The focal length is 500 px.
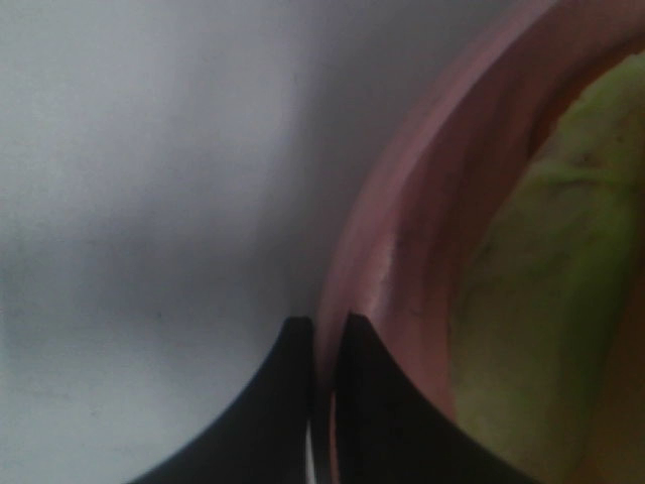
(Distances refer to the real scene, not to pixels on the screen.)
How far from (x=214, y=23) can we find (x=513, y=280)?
84mm

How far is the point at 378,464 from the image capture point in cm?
6.3

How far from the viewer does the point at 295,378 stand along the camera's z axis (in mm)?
87

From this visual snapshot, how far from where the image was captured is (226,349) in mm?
127

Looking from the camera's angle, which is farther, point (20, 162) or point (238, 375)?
point (238, 375)

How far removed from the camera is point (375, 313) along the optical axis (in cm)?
12.2

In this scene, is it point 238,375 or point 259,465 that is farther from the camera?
point 238,375

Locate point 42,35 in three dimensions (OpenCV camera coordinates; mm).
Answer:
(-54, -36, 98)

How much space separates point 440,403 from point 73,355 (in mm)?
88

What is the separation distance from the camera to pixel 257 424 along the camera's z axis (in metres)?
0.074

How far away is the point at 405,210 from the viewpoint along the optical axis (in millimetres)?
115

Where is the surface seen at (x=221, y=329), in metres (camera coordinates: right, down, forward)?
(-0.025, 0.026, 0.125)

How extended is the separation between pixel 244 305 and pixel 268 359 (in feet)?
0.105

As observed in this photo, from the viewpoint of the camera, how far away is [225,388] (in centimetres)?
13.0

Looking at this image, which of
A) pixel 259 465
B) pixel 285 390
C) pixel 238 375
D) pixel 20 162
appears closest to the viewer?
pixel 259 465

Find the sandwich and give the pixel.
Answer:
(544, 304)

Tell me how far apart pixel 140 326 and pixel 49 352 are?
0.020m

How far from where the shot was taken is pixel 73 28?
0.099m

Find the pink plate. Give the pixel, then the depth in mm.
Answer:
(393,232), 117 mm
